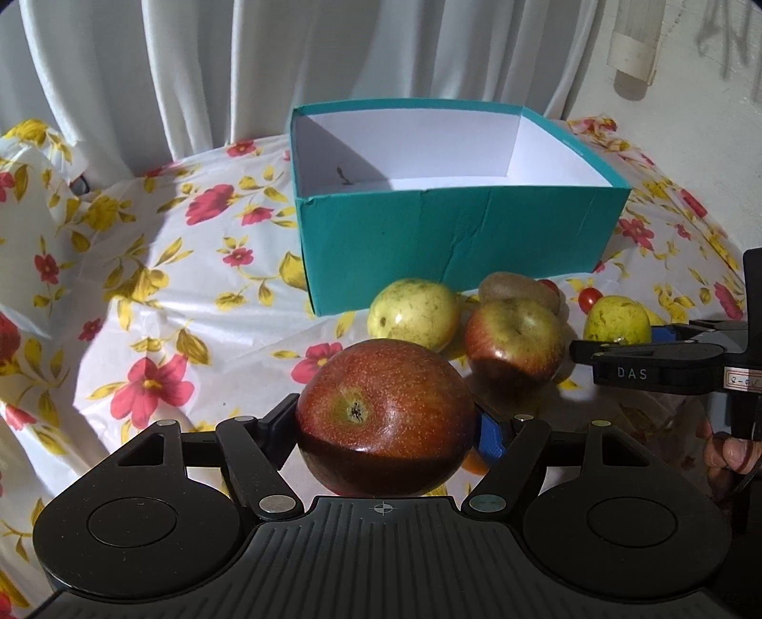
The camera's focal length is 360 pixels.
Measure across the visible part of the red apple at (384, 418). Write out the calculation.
Actual size ≈ 6.1 cm
Edges: (296, 418), (476, 418)
Size in the image = 476 - 296 = 180 px
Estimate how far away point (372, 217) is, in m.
0.221
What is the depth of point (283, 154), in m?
0.465
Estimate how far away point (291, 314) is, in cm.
28.6
